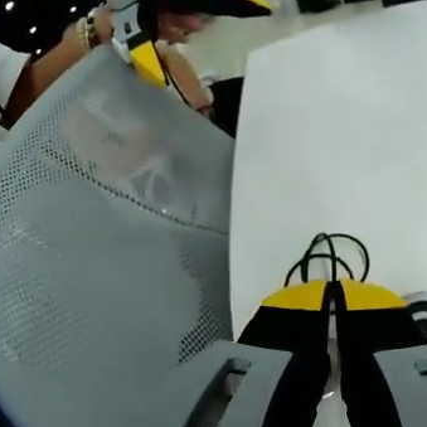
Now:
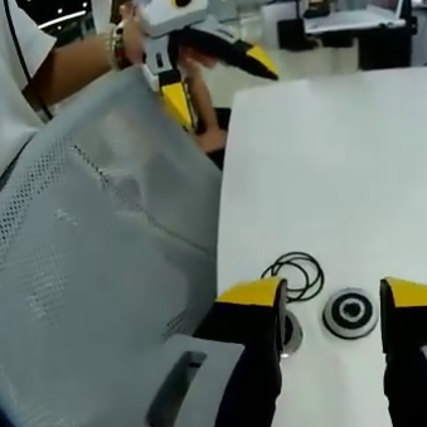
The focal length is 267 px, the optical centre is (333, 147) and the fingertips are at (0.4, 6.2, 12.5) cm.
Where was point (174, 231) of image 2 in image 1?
[183, 218]
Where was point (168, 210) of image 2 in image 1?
[171, 198]
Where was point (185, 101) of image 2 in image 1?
[157, 59]
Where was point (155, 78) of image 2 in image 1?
[124, 47]
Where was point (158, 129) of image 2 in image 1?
[144, 107]
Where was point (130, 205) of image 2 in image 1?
[121, 202]
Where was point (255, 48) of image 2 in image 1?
out of view
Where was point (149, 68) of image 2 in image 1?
[117, 40]
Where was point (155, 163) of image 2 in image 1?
[151, 146]
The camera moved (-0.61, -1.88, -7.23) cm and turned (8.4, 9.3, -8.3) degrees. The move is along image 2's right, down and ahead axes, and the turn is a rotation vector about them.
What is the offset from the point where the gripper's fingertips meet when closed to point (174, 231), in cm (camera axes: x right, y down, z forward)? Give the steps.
In image 1: (183, 218)
Lens distortion: noticeable, but triangulation still works here
With the camera's turn undone = (183, 218) rotated by (-8.4, -9.3, 8.3) degrees = (96, 243)
Disparity in x = 96 - 174 = -78 px
Pixels from centre = 96 - 333 = -237 px
Depth = (focal length × move right - pixels from centre × move ahead) / disparity = (267 × (-0.61) - (-237) × (-7.23)) / (-78) = (-162.87 - 1713.51) / (-78) = -1876.38 / (-78) = 24.1 cm
Right of the camera ≈ -17.2 cm
Down from the camera ≈ 9.0 cm
From the fingertips = (right, down, depth) - fingertips = (-17.2, 9.0, 24.1) - (0.4, 6.2, 12.5) = (-17.6, 2.8, 11.6) cm
Would the fingertips close on that exact spot? no
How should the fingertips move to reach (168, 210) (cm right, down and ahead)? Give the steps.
In image 1: (171, 198)
Lens distortion: noticeable, but triangulation still works here
With the camera's turn undone = (171, 198) rotated by (-8.4, -9.3, 8.3) degrees = (87, 218)
Disparity in x = 87 - 168 = -81 px
Pixels from centre = 87 - 333 = -246 px
Depth = (focal length × move right - pixels from centre × move ahead) / disparity = (267 × (-0.61) - (-246) × (-7.23)) / (-81) = (-162.87 - 1778.58) / (-81) = -1941.45 / (-81) = 24.0 cm
Right of the camera ≈ -17.7 cm
Down from the camera ≈ 6.8 cm
From the fingertips = (right, down, depth) - fingertips = (-17.7, 6.8, 24.0) - (0.4, 6.2, 12.5) = (-18.1, 0.6, 11.5) cm
Would the fingertips close on that exact spot? no
